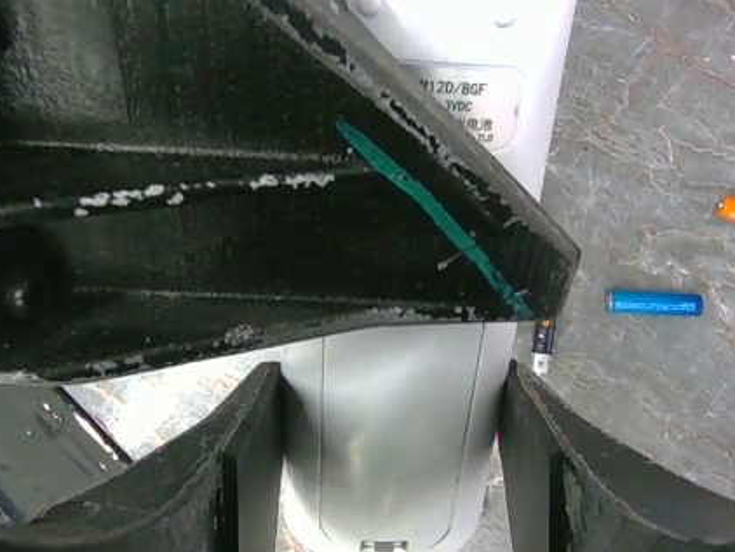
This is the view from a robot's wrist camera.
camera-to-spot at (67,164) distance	8.4 cm
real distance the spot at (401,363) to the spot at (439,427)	1.7 cm
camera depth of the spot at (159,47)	7.8 cm
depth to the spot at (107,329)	9.4 cm
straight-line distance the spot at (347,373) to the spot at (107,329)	4.3 cm
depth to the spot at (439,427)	12.6 cm
